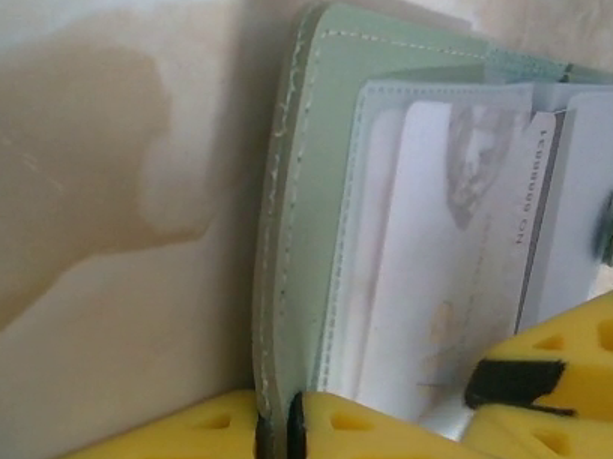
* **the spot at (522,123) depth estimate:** 0.13 m
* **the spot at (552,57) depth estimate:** 0.15 m
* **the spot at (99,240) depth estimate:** 0.06 m
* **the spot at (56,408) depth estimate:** 0.07 m
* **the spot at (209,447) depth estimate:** 0.07 m
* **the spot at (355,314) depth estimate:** 0.09 m
